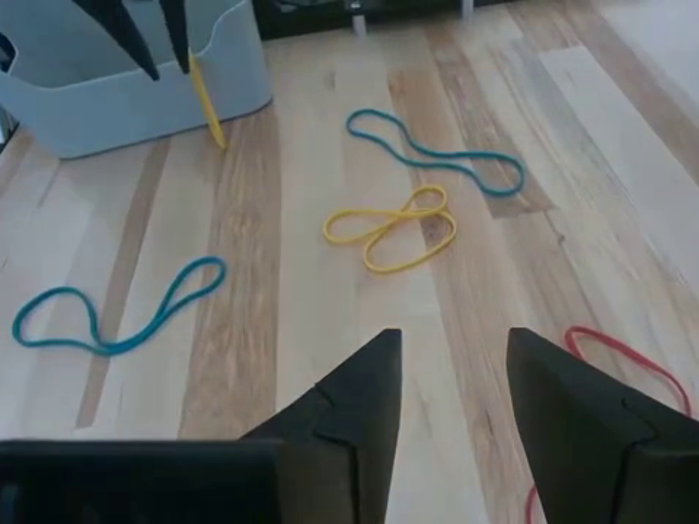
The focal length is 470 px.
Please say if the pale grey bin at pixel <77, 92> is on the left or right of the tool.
left
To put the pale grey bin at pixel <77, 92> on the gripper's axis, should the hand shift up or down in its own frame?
up
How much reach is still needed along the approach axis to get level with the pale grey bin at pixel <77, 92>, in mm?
245
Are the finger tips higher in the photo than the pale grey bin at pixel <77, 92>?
no
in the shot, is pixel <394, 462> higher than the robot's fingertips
no
